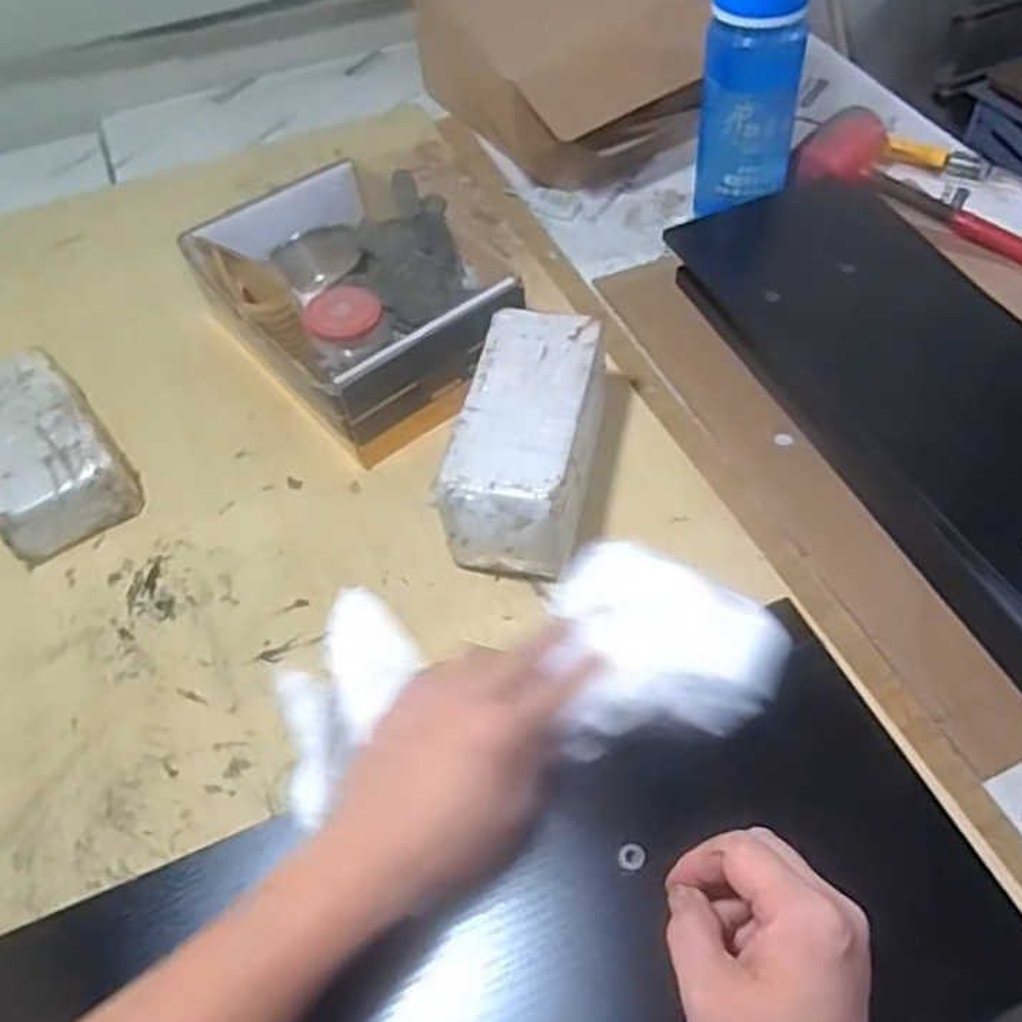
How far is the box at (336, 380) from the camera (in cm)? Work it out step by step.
Endpoints: (247, 202), (456, 411)
Real size ≈ 28.8 cm
Apparent size = sqrt((456 - 247)^2 + (411 - 202)^2) = 296 px
Focal length ≈ 840 px
Distance from the camera = focal length * real size / apparent size = 840 * 28.8 / 296 = 81.7 cm
